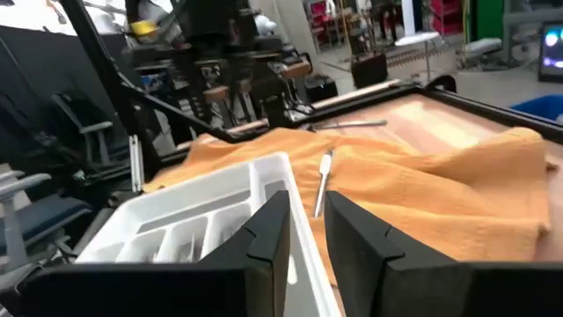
Q1. Quick one: is the gripper right or left of the white divided plastic tray at column 214, row 198 in the frame?
A1. right

Q2. With the mustard-yellow cloth at column 462, row 197 as the destination, does the white divided plastic tray at column 214, row 198 travel closer to the camera or farther from the camera?
A2. closer

Q3. Is the white divided plastic tray at column 214, row 198 found to the left or right of the mustard-yellow cloth at column 462, row 197 in this wrist-cam image?
A3. left

Q4. With the slim silver utensil at column 325, row 165 as the goal, is the required motion of the white divided plastic tray at column 214, row 198 to the left or to the right in the image?
A4. right

Q5. If the mustard-yellow cloth at column 462, row 197 stays put, does the slim silver utensil at column 325, row 165 need a nudge closer to the camera or farther from the camera to meet it?
A5. closer

